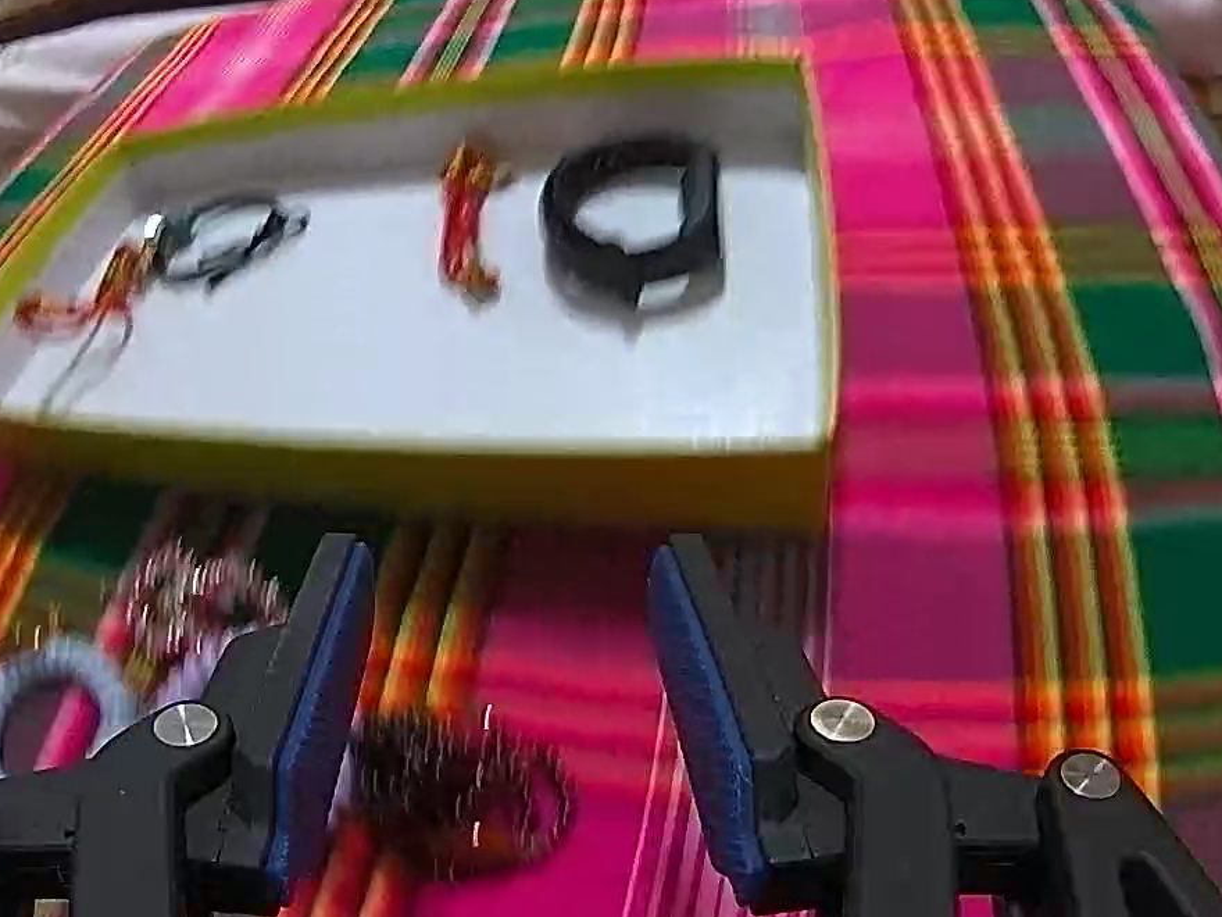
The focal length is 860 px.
Judging by the image, how wide do you think the black wristband seen at 583,257 is? In millimeters, please.
Answer:
about 49 mm
What's the camera's distance to the black wristband seen at 583,257? In millimeters, please.
Answer:
about 229 mm
